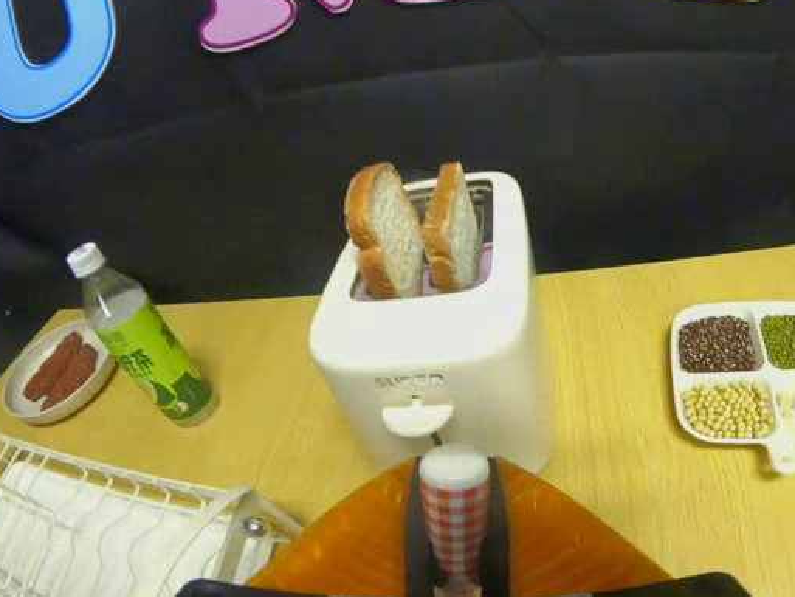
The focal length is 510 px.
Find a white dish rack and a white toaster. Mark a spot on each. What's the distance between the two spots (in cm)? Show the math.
White dish rack: at (95, 554), depth ≈ 26.3 cm
White toaster: at (431, 360), depth ≈ 23.7 cm
Difference in the image plane ≈ 36.5 cm
Depth difference = 26.3 - 23.7 = 2.6 cm
Distance = √(difference in the image plane² + depth difference²) = √(36.5² + 2.6²) = 36.6 cm
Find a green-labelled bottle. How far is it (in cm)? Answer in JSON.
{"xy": [129, 324], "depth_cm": 33.8}
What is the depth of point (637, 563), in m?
0.08
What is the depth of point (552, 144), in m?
0.55
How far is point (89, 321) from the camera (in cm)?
33.1
